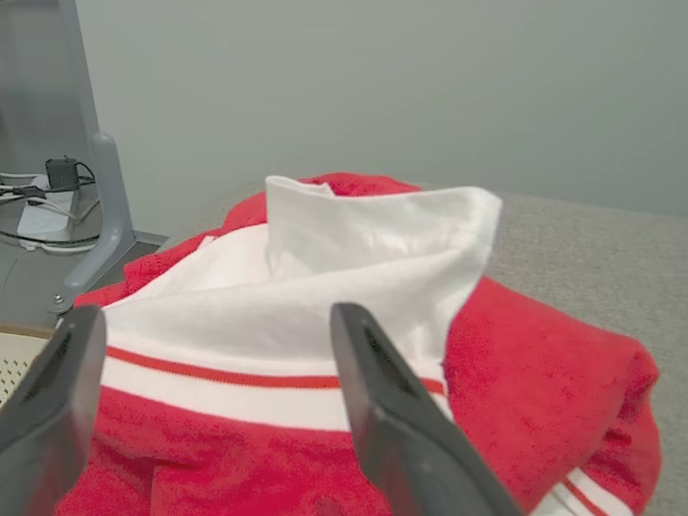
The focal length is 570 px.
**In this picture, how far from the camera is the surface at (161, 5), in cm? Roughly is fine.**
68 cm

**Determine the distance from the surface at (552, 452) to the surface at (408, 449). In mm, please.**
110 mm

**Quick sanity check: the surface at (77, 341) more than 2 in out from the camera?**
Yes

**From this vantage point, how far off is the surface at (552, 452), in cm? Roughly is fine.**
17 cm

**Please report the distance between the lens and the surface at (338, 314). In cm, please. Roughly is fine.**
10 cm

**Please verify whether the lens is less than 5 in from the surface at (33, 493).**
Yes

